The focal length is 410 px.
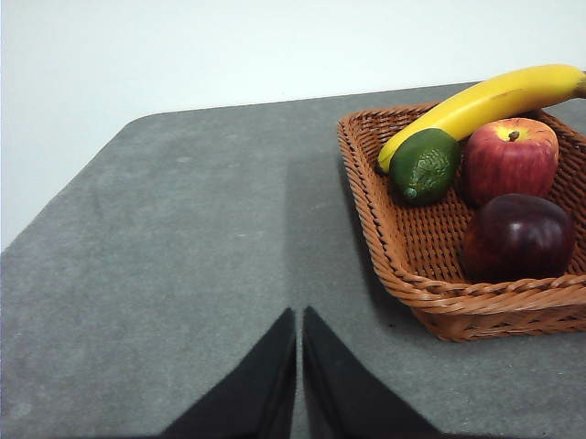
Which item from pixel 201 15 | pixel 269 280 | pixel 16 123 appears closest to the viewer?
pixel 269 280

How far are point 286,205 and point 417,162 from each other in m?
0.136

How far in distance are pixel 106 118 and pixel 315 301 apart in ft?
1.906

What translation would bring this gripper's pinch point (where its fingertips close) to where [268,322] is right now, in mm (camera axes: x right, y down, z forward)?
(-22, 40, 160)

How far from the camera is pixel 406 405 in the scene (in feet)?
0.246

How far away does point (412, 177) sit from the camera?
13.33 inches

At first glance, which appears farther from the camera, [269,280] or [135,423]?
[269,280]

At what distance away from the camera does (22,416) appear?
0.239m

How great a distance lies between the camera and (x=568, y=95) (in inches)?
14.02

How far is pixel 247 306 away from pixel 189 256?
86mm

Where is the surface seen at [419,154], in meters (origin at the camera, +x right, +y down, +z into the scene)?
(0.099, -0.054, 0.343)

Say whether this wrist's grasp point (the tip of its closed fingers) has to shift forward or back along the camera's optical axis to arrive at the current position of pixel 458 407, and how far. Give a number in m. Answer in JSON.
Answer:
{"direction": "forward", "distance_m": 0.097}

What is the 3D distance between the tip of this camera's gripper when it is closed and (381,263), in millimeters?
116

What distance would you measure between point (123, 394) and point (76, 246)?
189 millimetres

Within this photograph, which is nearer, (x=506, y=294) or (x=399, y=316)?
(x=506, y=294)

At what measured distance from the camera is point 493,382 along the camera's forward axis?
230 millimetres

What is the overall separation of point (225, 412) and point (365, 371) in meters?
0.030

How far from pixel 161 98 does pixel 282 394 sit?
2.256 feet

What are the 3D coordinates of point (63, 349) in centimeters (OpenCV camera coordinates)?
(-15.8, 8.7, 27.9)

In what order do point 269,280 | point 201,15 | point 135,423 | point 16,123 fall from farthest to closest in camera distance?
1. point 16,123
2. point 201,15
3. point 269,280
4. point 135,423

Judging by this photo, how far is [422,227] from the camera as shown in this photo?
34.4cm

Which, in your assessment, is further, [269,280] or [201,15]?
[201,15]

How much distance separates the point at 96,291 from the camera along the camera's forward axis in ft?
1.075

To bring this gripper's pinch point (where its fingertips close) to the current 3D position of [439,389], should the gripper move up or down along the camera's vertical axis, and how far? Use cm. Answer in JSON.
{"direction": "down", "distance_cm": 6.4}

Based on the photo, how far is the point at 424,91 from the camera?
0.681m

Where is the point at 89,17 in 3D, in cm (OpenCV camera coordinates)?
(-31.7, -30.5, 62.8)

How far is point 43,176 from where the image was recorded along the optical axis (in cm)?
75.7
